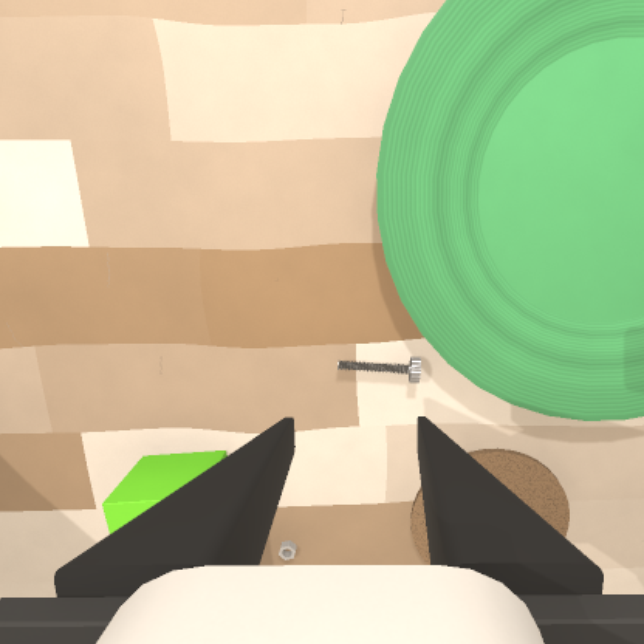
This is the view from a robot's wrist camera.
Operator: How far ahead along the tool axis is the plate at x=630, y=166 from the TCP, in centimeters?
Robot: approx. 9.9 cm
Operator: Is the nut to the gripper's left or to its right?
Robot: left
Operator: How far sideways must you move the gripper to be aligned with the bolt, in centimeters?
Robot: 1.0 cm to the right
